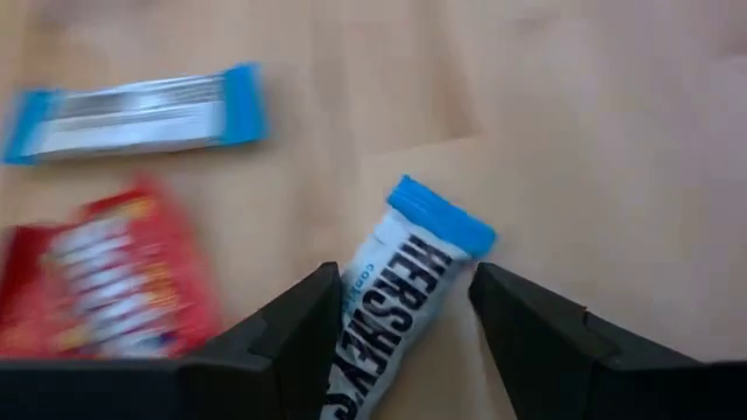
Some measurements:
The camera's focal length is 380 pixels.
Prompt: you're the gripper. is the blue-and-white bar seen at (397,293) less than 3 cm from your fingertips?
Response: Yes.

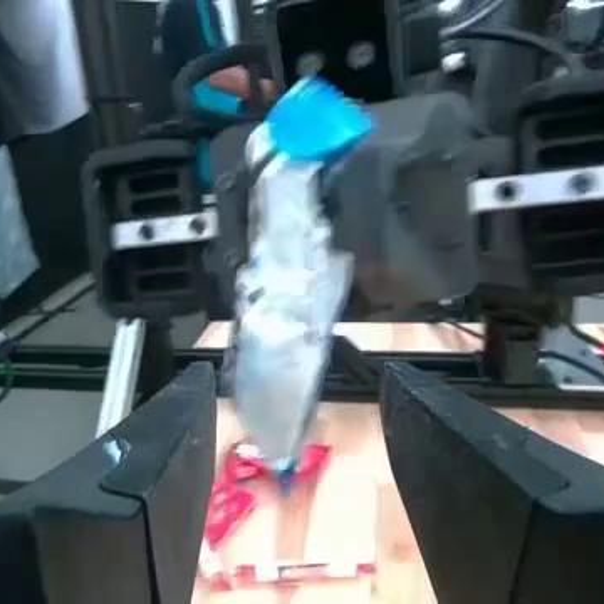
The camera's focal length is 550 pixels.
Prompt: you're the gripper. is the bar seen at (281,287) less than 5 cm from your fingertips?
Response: Yes.

